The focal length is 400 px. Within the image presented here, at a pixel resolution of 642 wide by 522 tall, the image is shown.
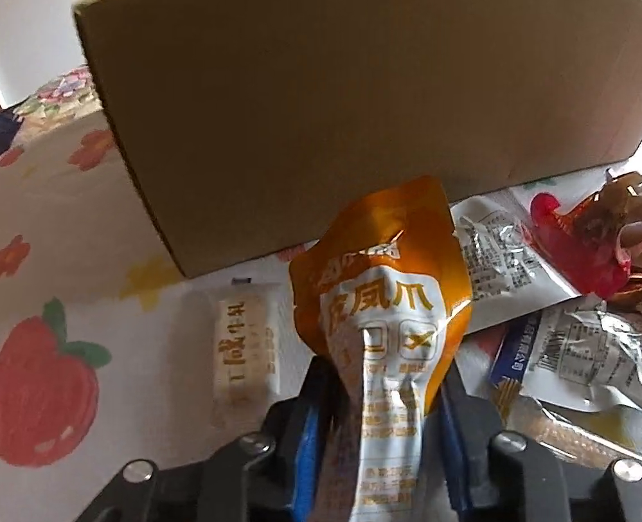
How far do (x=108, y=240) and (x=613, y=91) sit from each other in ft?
0.916

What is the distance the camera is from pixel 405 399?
0.287ft

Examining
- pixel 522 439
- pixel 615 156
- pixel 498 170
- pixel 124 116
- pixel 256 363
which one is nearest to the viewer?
pixel 522 439

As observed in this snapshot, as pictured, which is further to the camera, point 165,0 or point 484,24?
point 484,24

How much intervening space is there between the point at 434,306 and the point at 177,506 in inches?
3.12

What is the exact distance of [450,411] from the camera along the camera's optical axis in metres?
0.086

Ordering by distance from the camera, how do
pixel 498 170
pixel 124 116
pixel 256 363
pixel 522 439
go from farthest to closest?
pixel 498 170 > pixel 256 363 > pixel 124 116 > pixel 522 439

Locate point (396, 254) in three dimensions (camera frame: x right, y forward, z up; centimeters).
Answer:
(2.2, 11.2, 0.2)

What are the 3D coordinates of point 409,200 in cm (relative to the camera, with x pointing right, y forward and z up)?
(2.8, 12.4, 1.9)

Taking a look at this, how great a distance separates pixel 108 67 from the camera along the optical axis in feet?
0.287

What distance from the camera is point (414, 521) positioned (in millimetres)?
72

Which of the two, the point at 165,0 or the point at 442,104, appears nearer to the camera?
the point at 165,0

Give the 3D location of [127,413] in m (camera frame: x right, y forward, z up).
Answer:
(-0.078, 0.134, -0.058)

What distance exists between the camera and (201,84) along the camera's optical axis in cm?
10.2

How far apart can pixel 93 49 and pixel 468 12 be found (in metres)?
0.113

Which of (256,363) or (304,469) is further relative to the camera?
(256,363)

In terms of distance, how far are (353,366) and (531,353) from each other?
84mm

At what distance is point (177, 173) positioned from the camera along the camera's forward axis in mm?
124

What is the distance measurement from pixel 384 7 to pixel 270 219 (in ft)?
0.298

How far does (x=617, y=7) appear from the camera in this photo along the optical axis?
0.351ft

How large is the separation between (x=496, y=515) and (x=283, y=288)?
0.405 feet

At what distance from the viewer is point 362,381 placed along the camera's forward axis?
0.089 m

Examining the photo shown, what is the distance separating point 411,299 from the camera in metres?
0.099
